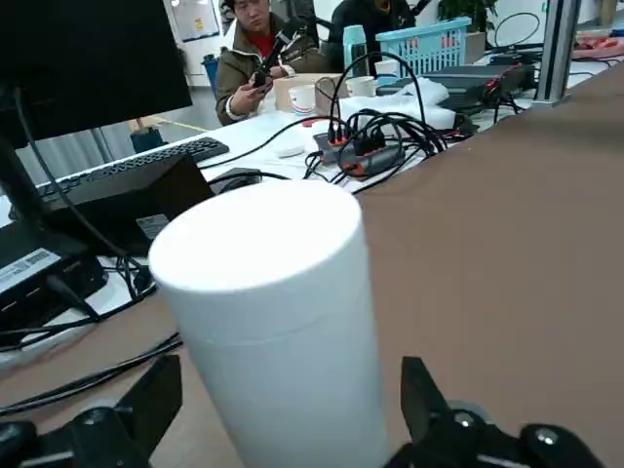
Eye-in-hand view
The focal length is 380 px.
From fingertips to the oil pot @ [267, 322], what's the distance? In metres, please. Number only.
0.077
